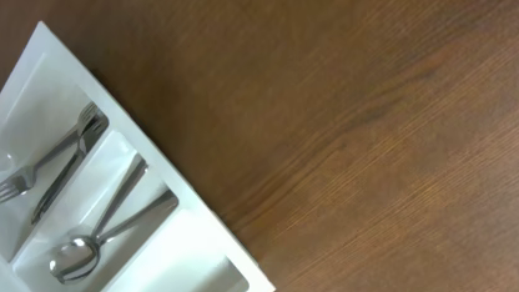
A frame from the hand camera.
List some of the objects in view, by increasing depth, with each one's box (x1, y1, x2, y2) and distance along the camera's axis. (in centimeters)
silver fork: [31, 111, 109, 225]; 42.6 cm
silver spoon: [50, 190, 177, 285]; 46.9 cm

